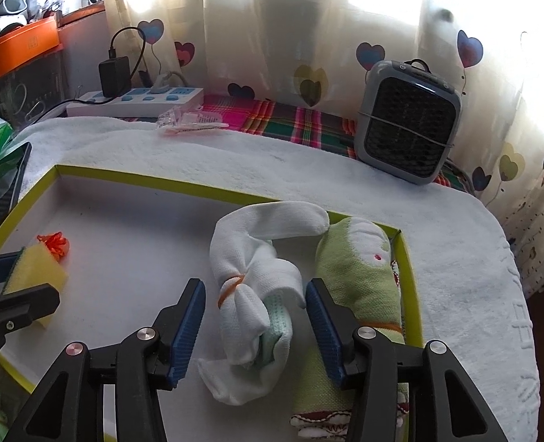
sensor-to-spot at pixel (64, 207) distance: 6.4 in.
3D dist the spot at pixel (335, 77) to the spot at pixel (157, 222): 13.1 in.
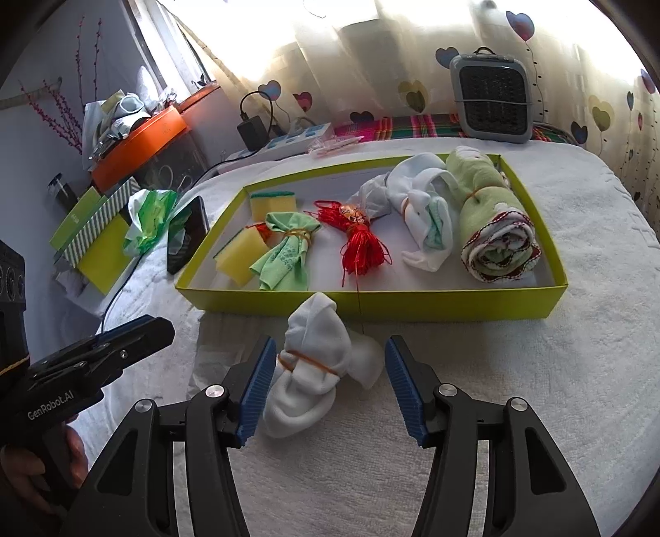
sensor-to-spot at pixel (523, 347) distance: 4.3 in.
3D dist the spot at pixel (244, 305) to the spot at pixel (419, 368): 5.1 in.
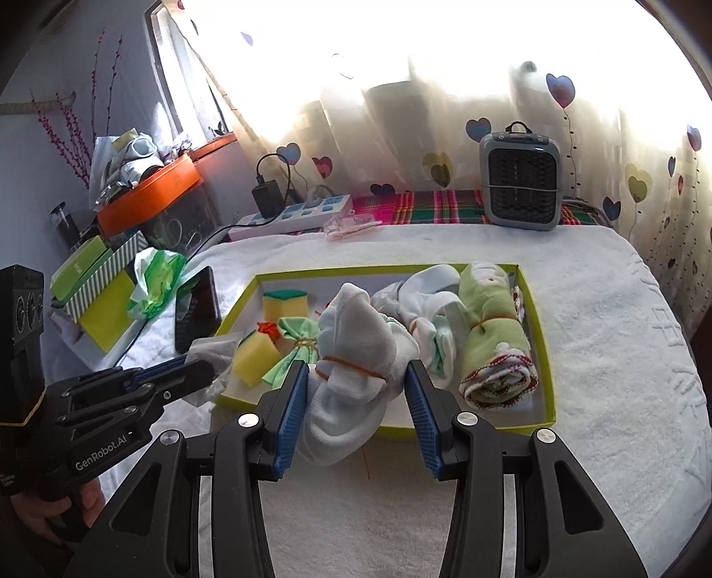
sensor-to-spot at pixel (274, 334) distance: 9.3 in.
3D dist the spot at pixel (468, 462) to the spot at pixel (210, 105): 33.2 in.
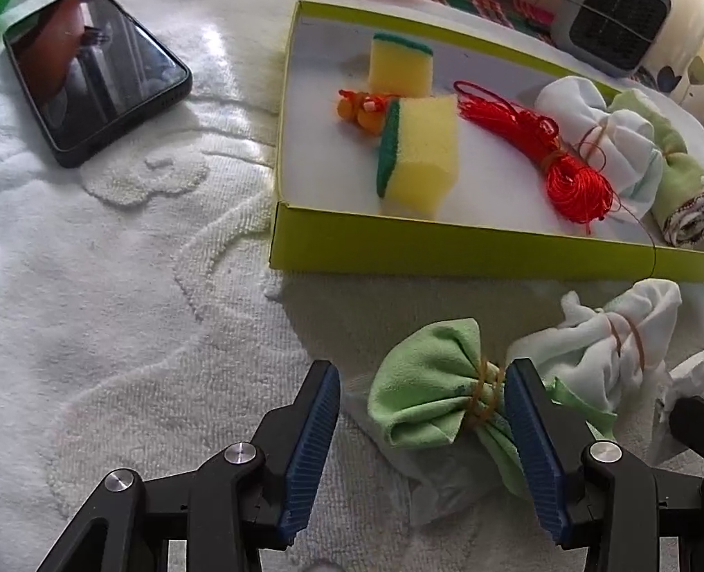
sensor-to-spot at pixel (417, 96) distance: 7.2 in.
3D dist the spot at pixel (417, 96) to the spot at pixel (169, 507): 7.3 in.
